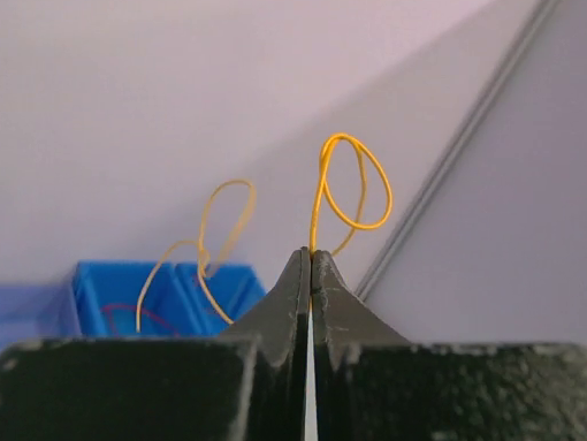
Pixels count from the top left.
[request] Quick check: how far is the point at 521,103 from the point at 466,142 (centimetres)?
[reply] 13.9 cm
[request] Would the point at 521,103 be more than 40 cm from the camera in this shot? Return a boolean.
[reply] True
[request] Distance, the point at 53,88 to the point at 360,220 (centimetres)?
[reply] 65.6 cm
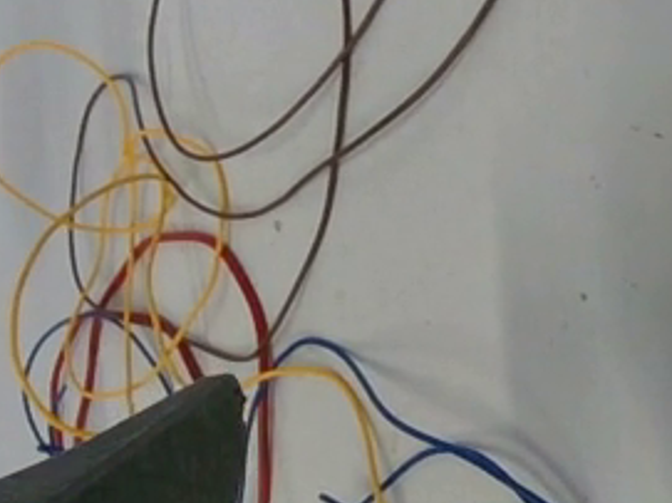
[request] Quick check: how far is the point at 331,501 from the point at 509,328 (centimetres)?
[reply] 7.9 cm
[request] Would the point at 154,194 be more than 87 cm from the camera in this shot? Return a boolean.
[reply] False
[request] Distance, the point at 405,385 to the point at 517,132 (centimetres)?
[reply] 7.5 cm
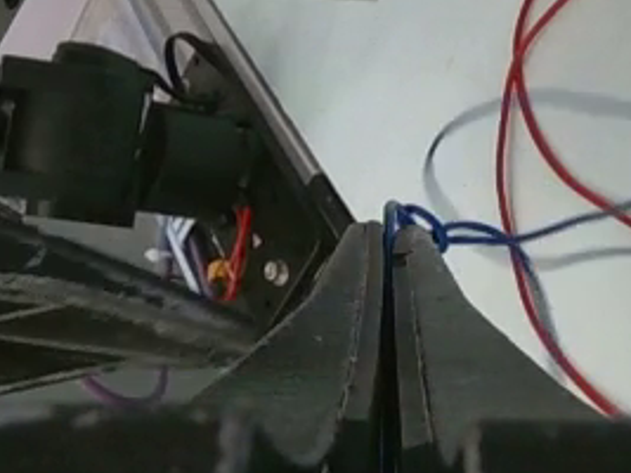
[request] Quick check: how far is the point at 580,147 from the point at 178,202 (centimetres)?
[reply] 23.6 cm
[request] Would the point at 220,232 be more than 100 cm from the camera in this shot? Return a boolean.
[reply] False
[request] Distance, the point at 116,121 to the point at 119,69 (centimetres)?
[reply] 2.9 cm
